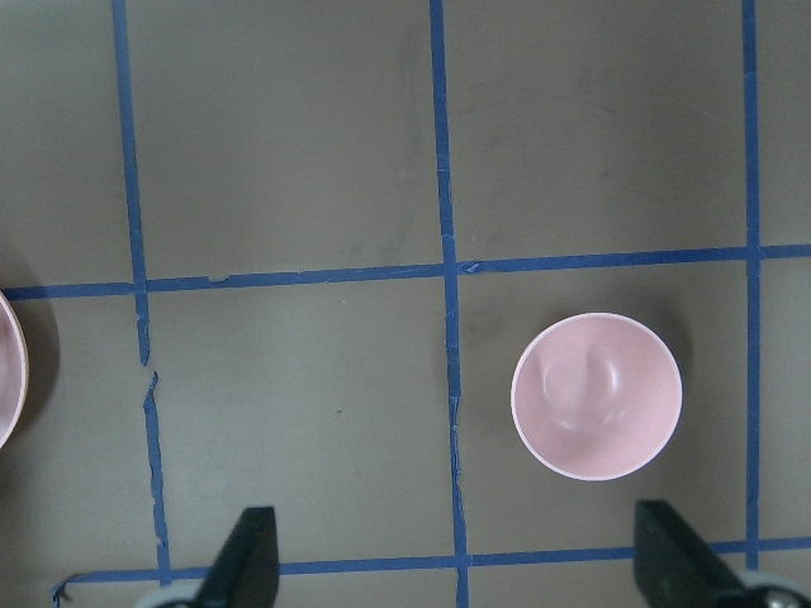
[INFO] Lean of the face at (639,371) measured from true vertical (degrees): 29
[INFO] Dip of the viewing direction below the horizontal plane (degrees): 85
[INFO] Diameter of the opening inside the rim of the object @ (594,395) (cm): 11.1
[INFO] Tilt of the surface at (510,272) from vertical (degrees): 90
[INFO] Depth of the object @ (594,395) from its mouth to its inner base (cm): 5.2
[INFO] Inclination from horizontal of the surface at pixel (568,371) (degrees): 3
